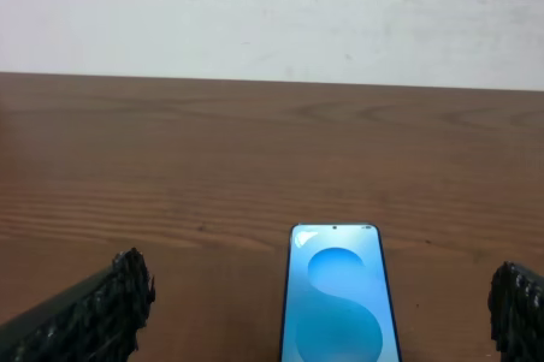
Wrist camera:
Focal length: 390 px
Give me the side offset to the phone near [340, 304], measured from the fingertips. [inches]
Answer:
right 0.5 in
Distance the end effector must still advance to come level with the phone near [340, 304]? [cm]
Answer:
~12.6 cm
